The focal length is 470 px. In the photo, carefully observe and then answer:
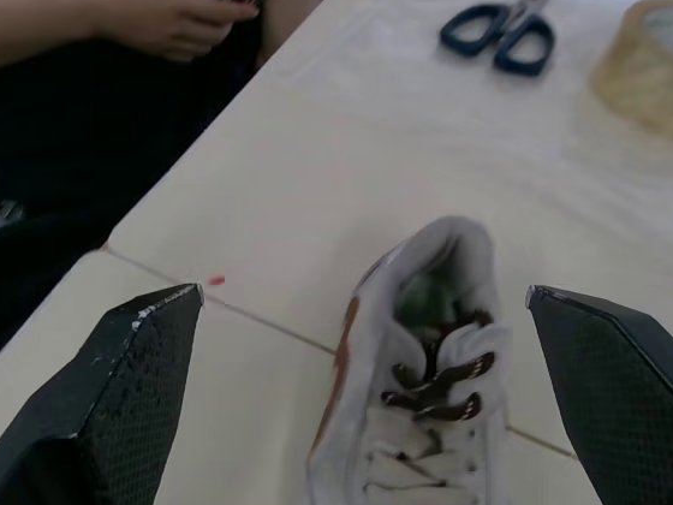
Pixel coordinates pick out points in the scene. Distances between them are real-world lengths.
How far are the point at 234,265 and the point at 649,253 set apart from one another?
225 millimetres

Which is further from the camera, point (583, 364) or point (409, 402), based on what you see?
point (409, 402)

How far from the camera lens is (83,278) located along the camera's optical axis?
23.1cm

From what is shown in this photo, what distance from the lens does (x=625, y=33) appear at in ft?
1.11

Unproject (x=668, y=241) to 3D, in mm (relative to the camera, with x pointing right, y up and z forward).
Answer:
(187, 6, 269)

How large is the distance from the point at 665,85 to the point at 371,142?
0.19 metres

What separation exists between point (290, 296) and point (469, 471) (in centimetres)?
11.5

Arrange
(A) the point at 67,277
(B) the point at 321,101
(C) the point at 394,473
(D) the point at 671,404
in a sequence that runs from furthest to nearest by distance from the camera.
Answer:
(B) the point at 321,101, (A) the point at 67,277, (C) the point at 394,473, (D) the point at 671,404

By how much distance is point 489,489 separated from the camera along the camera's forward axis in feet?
0.49

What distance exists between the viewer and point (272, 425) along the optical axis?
7.68 inches

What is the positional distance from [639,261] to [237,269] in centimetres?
21.5

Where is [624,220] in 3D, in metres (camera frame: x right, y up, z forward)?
(0.166, 0.018, 0.276)

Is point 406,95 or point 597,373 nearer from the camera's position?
point 597,373

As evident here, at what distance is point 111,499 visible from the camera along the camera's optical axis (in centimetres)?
5.9

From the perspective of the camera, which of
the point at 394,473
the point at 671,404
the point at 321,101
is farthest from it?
the point at 321,101

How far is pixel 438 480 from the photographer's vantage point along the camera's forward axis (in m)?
0.15

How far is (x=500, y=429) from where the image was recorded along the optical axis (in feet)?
0.52

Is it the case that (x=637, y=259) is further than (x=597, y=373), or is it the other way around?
(x=637, y=259)

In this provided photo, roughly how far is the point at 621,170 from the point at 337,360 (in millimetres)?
230

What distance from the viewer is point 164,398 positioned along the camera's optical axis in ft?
0.25

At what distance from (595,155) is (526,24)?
0.453 feet

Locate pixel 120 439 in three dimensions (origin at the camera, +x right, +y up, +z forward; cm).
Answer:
(-2.9, -2.5, 6.2)

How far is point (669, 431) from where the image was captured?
6.1cm
